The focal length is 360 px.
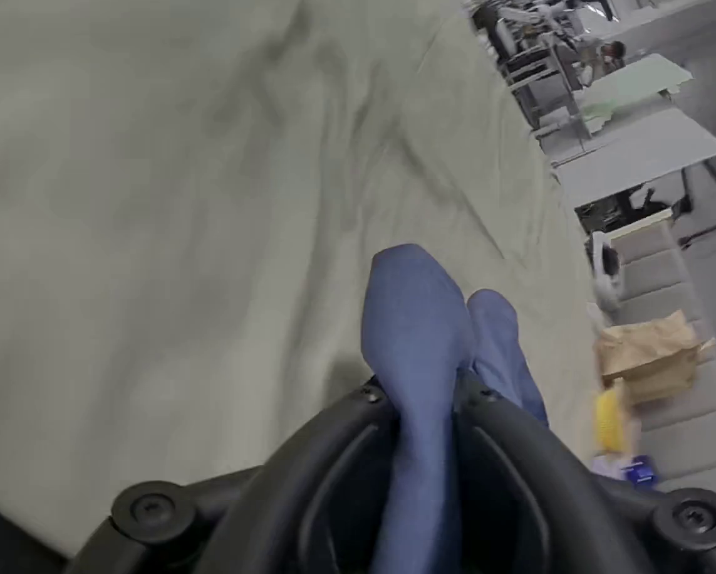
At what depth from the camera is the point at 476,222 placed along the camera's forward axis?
0.380 metres

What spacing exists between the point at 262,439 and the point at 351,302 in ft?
0.302

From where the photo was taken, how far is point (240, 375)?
14.5cm

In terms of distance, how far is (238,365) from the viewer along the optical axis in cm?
14.5

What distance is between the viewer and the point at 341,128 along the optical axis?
0.229 meters

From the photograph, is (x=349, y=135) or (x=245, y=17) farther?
(x=349, y=135)

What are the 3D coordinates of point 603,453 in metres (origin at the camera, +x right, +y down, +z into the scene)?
(0.510, 0.400, 0.614)

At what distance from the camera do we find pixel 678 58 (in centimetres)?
335.8

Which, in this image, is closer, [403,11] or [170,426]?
[170,426]

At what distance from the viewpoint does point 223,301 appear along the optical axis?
0.147 meters

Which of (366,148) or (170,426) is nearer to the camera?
(170,426)

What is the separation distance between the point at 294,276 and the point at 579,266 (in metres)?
0.991

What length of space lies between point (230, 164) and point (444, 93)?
363 mm

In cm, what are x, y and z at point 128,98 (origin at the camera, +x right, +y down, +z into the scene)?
(-10.3, -7.3, 12.0)

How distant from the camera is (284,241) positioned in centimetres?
17.7

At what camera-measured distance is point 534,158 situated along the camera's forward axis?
816 millimetres

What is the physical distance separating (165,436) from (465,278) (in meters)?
0.277

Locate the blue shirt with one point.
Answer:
[416,364]
